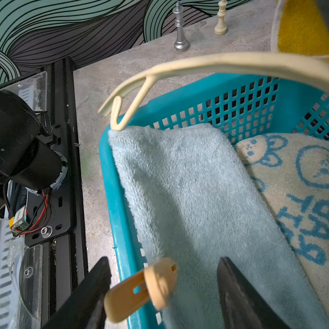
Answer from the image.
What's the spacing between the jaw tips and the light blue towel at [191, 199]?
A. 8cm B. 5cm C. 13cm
A. 8cm
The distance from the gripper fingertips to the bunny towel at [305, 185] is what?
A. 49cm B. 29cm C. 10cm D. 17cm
D. 17cm
